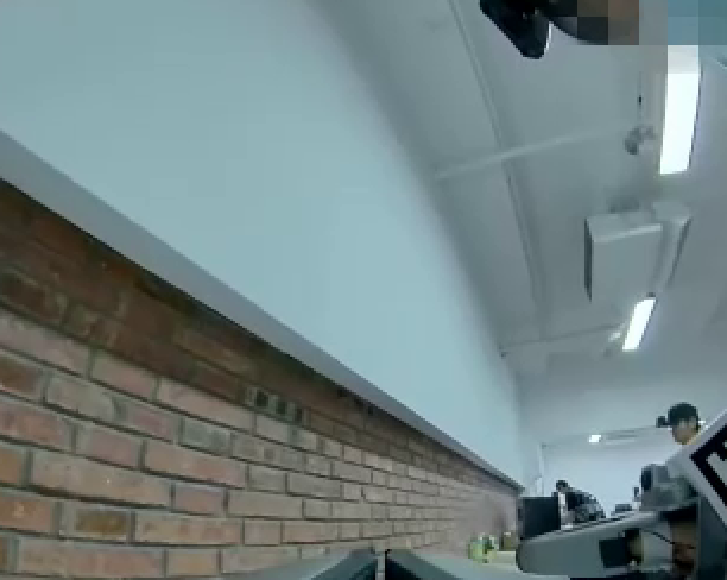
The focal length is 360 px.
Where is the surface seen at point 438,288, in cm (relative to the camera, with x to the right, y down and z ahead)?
(37.5, -1.2, 181.1)

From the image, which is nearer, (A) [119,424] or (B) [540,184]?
(A) [119,424]

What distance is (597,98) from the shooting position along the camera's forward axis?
1.797m

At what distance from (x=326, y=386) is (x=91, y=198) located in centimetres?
76.1

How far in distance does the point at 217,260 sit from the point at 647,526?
636mm

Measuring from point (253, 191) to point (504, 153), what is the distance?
5.961 feet

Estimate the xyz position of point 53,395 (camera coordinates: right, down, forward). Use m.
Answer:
(-0.451, 0.124, 0.416)

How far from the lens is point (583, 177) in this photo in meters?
2.272

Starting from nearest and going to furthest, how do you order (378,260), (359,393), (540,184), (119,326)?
(119,326)
(359,393)
(378,260)
(540,184)

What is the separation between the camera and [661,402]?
3454 millimetres

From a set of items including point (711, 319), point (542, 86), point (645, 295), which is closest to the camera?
point (542, 86)

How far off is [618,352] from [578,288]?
1.503 metres

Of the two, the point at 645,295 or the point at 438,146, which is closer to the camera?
the point at 438,146

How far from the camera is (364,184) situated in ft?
4.128

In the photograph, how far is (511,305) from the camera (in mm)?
3395

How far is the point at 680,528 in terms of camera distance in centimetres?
13.8

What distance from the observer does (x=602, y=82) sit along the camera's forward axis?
5.648 ft

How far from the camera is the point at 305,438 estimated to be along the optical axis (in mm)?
868

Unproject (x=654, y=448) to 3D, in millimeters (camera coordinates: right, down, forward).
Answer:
(3624, 1748, 3360)

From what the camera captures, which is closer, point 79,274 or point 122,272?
point 79,274

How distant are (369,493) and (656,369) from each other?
448.6cm

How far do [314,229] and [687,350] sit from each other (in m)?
4.968

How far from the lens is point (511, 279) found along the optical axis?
3.115 m
